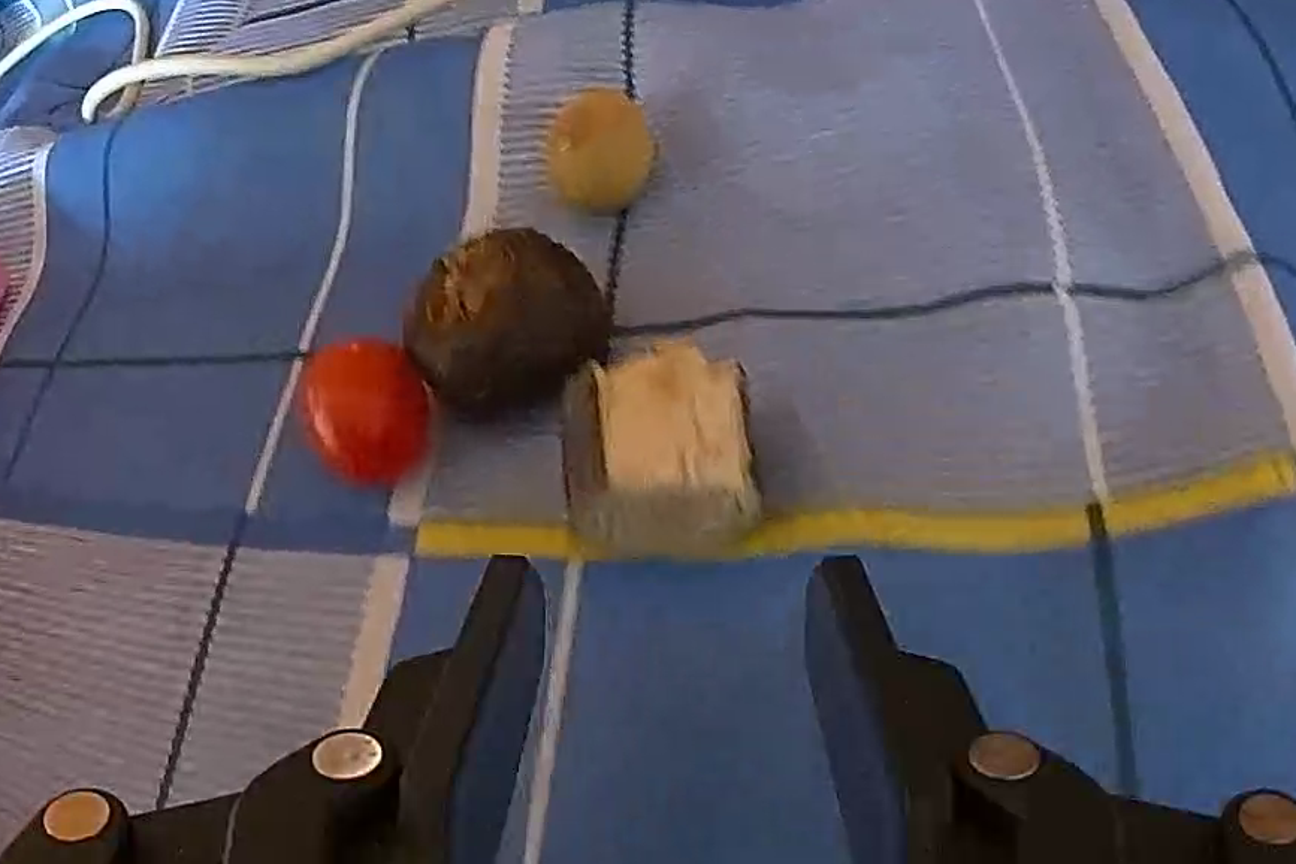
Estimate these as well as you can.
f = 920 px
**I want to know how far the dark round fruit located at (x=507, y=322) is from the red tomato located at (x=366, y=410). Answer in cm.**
3.2cm

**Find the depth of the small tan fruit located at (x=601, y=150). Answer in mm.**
The depth is 201mm.

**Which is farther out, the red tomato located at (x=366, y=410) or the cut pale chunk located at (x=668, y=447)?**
My answer is the red tomato.

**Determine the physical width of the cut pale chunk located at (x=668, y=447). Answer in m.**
0.030m or so.

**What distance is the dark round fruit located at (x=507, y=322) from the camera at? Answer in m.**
Estimated at 0.172m.

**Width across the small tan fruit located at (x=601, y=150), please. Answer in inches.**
1.0in wide.

